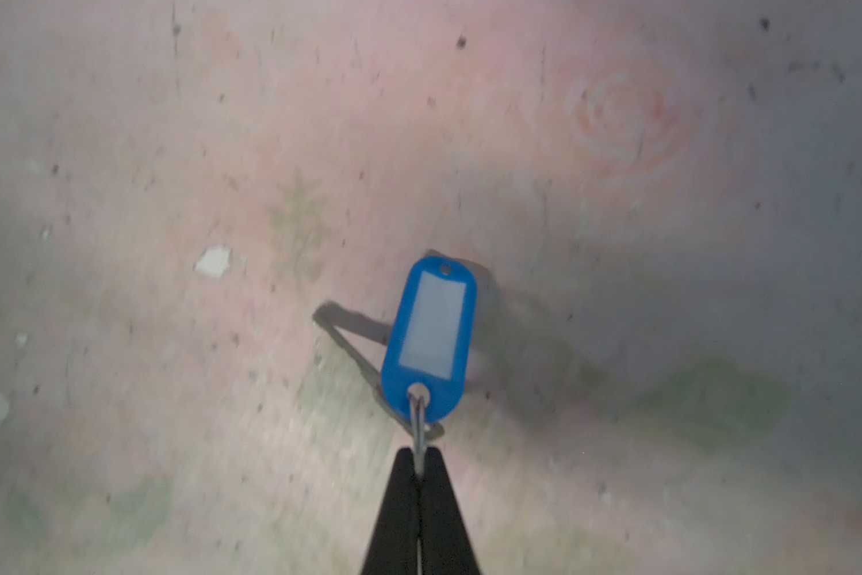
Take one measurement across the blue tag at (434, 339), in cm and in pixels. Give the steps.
Actual size ≈ 2.2 cm
Endpoints: (392, 333), (469, 344)
Size in pixels = √((469 − 392)² + (344 − 333)²) = 78 px
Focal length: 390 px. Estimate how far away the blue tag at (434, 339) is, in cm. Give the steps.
Depth = focal length × actual size / size in pixels = 390 × 2.2 / 78 = 11.0 cm
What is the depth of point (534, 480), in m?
0.129
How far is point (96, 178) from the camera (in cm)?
13.3
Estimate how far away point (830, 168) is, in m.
0.123
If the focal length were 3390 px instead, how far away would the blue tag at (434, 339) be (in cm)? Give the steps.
Depth = focal length × actual size / size in pixels = 3390 × 2.2 / 78 = 95.6 cm
